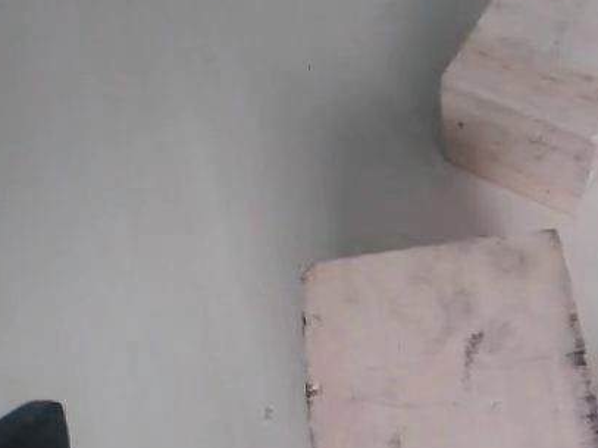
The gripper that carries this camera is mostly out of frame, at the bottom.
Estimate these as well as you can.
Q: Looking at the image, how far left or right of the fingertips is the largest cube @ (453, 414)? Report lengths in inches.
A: Right by 1.2 in
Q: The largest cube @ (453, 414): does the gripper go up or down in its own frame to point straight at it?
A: Down
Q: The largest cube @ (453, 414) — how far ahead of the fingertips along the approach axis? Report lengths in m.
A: 0.060 m
